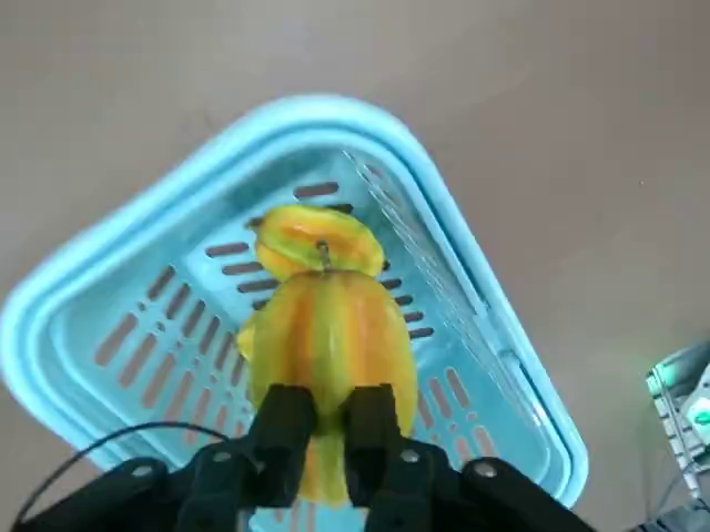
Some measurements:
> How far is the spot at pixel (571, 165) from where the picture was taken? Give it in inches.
That's 15.0in.
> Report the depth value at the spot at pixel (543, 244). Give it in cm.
About 41.0cm.
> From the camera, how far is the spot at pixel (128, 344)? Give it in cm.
Depth: 26.7cm.
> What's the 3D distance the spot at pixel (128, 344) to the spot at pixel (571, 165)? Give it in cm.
Estimated: 38.1cm.
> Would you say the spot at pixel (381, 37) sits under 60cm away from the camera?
yes
